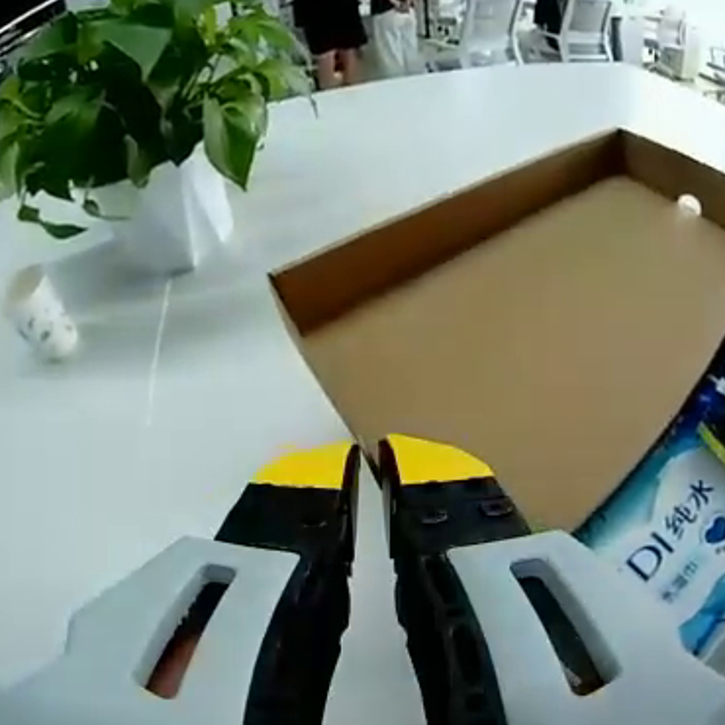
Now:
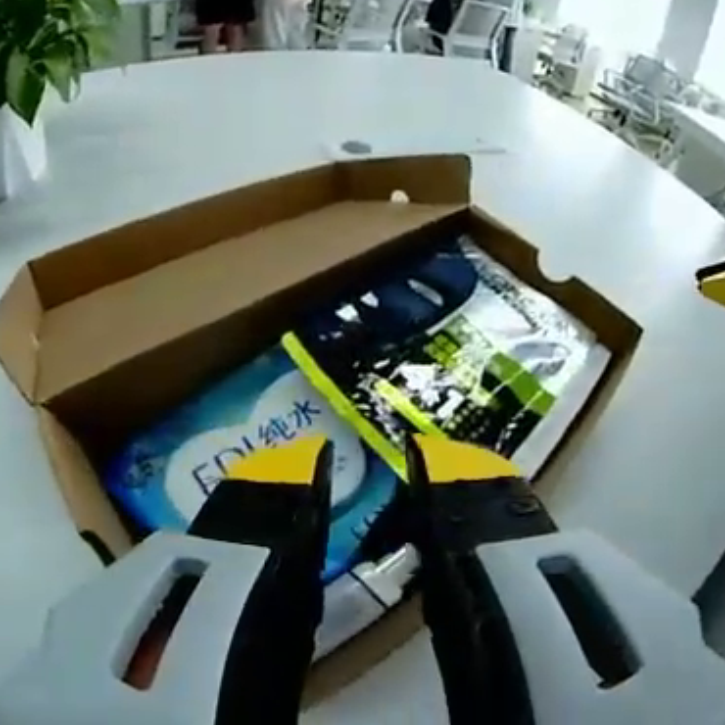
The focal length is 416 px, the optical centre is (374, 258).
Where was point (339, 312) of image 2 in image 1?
[720, 388]
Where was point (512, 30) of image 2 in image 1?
[617, 20]
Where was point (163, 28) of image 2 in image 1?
hidden
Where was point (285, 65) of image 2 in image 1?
[449, 84]
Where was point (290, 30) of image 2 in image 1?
[404, 48]
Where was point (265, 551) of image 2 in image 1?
on the gripper
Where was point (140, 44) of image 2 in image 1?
hidden
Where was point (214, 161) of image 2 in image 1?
hidden
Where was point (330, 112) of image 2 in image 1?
[531, 138]
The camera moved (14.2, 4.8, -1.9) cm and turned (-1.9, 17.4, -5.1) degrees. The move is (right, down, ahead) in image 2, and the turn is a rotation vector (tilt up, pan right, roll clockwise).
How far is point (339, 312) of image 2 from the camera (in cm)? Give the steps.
In image 1: (720, 388)
Lens distortion: too large to triangulate
Depth ≈ 23.0 cm
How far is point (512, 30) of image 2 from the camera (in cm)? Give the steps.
In image 1: (617, 20)
Lens distortion: too large to triangulate
Depth ≈ 323.3 cm
